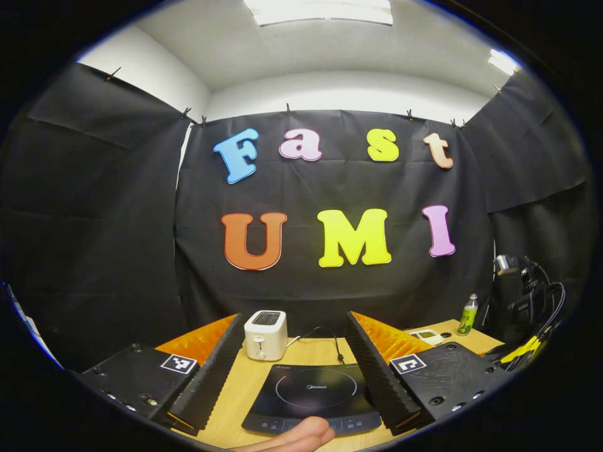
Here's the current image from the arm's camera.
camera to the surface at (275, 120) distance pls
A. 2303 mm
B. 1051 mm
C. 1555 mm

B. 1051 mm

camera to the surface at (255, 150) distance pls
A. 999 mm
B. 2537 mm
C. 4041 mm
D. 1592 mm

A. 999 mm

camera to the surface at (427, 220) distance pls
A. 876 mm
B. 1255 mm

A. 876 mm

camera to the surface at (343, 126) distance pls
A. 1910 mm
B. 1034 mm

B. 1034 mm

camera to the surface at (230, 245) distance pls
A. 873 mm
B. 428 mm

A. 873 mm

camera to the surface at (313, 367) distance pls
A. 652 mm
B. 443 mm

B. 443 mm

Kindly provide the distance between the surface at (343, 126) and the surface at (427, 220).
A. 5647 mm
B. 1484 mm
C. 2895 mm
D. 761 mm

D. 761 mm

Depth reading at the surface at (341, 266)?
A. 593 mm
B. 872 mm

B. 872 mm

